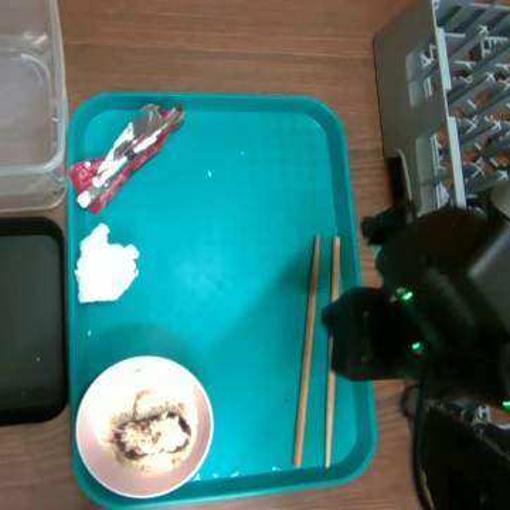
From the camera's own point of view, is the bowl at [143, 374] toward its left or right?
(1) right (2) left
(2) left
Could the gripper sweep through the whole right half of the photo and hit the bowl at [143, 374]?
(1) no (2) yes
(1) no
